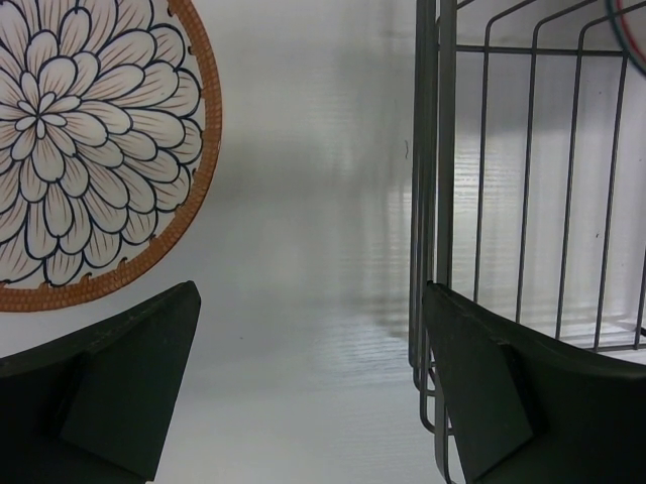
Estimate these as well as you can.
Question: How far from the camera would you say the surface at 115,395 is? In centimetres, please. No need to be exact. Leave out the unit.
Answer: 9

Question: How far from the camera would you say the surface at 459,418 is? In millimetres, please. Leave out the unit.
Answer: 108

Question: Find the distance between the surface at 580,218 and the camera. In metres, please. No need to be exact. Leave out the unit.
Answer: 0.27

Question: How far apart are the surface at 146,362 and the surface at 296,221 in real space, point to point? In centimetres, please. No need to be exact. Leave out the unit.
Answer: 15

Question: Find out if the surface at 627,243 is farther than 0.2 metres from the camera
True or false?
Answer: true

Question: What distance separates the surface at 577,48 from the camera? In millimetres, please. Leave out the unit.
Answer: 251

